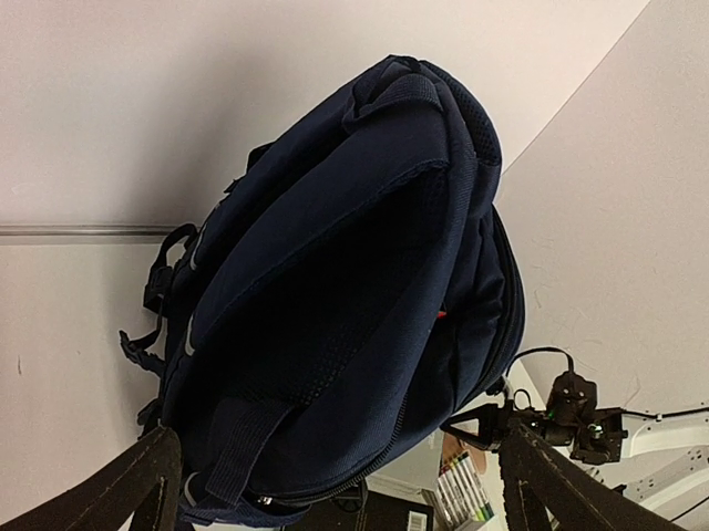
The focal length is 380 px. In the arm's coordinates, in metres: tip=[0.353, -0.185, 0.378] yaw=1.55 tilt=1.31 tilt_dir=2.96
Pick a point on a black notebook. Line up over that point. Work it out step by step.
Black notebook: pixel (384, 513)
Spot straight below the gripper: (176, 522)
Error right in the picture ~ 0.261 m
Error up in the picture ~ 0.044 m
Picture right, in the arm's axes = (cos(yaw), sin(yaw)) = (cos(1.55), sin(1.55)) = (0.021, 1.000)
Picture up, in the arm's axes = (-sin(yaw), cos(yaw)) = (-1.000, 0.021)
Move = error right * picture right + error up * picture up = 0.261 * (0.021, 1.000) + 0.044 * (-1.000, 0.021) = (-0.039, 0.262) m
Goal = tip + move = (0.353, -0.185) + (-0.039, 0.262) = (0.314, 0.077) m
Distance to move = sqrt((-0.039)**2 + 0.262**2) = 0.265 m
Lined up to begin with (within 0.02 m)? 0.265 >= 0.02, so no
